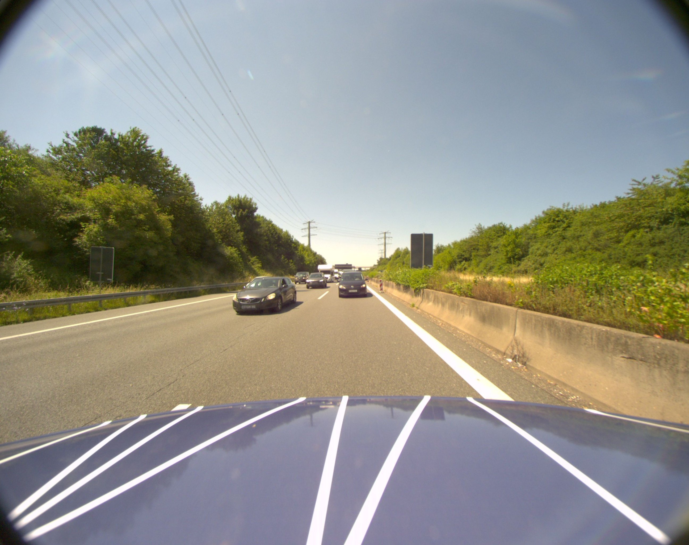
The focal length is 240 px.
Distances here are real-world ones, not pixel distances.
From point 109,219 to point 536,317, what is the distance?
23736 mm

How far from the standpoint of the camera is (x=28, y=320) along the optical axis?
960 cm

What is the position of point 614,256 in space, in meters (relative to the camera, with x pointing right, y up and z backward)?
(25.93, 1.77, -23.33)

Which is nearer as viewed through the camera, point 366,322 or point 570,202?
point 366,322

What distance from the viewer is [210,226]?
33.5m

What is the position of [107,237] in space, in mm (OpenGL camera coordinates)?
(-16171, 2540, -16415)

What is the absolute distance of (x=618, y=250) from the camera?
2367 centimetres

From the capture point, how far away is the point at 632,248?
22736 millimetres

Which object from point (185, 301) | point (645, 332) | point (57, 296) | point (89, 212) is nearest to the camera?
point (645, 332)

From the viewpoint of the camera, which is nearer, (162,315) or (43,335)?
(43,335)

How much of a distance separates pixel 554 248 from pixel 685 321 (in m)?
37.4

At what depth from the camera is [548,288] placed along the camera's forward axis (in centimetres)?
432

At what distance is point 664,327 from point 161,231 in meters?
25.7

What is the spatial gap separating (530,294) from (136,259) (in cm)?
2305

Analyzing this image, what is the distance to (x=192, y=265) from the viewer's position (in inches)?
1088

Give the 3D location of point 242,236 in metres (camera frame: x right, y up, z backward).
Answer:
(-20.39, 7.56, -47.48)

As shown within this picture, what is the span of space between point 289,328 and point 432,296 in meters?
4.89

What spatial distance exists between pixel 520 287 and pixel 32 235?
2421 centimetres

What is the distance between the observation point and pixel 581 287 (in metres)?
4.12

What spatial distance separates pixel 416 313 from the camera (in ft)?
30.8

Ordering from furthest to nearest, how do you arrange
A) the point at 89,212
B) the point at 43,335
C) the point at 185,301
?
the point at 89,212, the point at 185,301, the point at 43,335

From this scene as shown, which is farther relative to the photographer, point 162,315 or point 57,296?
point 57,296

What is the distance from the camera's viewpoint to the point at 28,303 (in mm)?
10052
